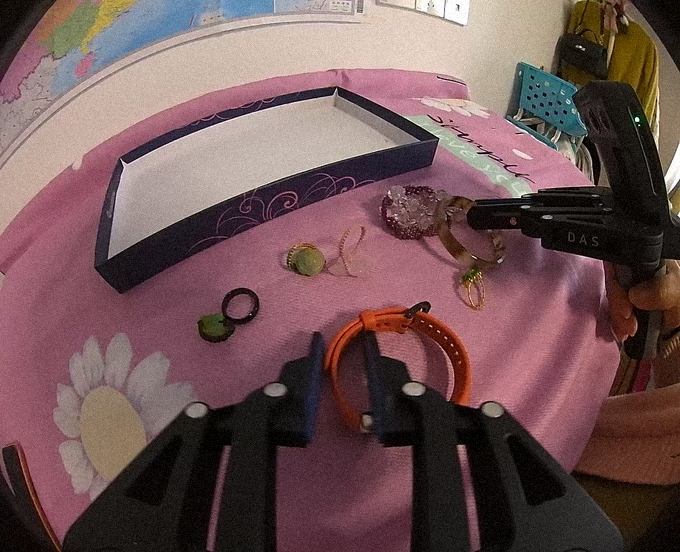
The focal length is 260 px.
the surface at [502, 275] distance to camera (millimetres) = 158
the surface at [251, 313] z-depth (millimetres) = 133
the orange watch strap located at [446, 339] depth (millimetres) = 121
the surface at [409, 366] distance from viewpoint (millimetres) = 123
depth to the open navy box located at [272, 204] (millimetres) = 166
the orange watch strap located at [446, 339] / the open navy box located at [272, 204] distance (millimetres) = 135
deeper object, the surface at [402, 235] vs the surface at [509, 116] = surface at [509, 116]
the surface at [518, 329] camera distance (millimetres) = 134
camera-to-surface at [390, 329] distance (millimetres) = 131
